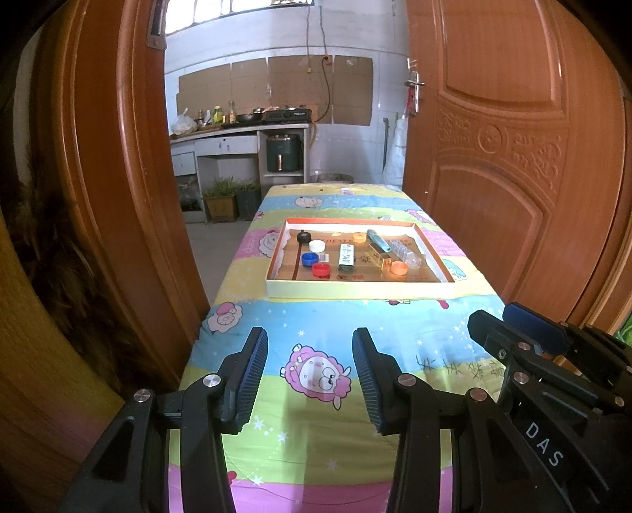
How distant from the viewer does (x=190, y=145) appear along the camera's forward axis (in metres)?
1.489

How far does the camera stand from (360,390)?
245mm

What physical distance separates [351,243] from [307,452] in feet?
1.320

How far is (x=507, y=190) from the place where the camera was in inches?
19.61

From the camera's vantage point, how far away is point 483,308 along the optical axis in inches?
13.33

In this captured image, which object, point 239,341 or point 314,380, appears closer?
point 314,380

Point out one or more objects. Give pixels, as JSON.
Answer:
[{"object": "cartoon-print desk", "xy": [356, 324]}]

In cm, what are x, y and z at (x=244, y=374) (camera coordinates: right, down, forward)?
(-2.4, 3.7, 7.8)

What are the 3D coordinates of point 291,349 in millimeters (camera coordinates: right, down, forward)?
(-26, 99, 293)

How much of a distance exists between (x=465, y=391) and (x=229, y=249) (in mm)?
1549

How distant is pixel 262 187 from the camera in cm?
175.1

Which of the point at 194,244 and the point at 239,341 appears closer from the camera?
the point at 239,341

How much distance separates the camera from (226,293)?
38.0 cm

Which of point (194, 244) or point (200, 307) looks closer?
point (200, 307)

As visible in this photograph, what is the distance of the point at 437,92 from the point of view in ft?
2.020

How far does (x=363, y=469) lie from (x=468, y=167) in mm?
823

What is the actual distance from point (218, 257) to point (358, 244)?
1203 mm

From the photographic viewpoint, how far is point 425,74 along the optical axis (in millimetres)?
625
